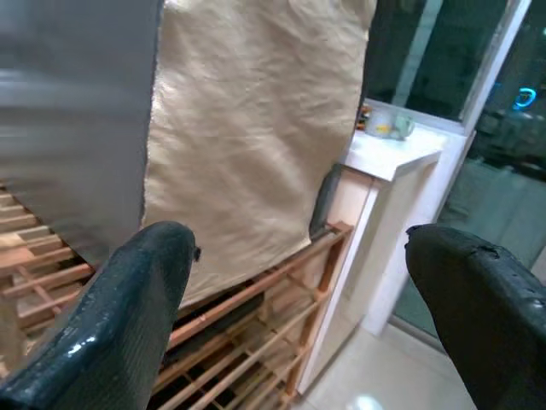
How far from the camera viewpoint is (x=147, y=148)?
0.905ft

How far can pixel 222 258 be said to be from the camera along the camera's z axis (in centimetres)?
39.9

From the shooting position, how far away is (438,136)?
1058 mm

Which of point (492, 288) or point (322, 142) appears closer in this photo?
point (492, 288)

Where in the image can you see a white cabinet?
(393, 154)

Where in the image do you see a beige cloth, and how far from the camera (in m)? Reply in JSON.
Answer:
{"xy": [255, 128], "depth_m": 0.358}

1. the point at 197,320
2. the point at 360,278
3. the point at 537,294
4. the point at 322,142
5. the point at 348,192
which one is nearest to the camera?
the point at 537,294

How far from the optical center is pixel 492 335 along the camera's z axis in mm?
67

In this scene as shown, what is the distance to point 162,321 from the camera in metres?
0.080

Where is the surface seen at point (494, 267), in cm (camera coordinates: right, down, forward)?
(4.4, 1.3, 6.9)

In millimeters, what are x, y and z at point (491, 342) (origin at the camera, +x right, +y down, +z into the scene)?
(43, 28, 68)

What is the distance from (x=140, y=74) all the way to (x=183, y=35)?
4.6 centimetres

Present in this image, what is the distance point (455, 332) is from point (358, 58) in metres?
0.453

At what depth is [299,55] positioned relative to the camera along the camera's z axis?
36.4 centimetres

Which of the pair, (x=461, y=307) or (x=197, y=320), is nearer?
(x=461, y=307)

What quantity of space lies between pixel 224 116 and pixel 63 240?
27.9cm

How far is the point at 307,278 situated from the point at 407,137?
566 mm

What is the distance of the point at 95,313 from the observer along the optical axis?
57 mm

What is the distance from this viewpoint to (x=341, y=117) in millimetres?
487
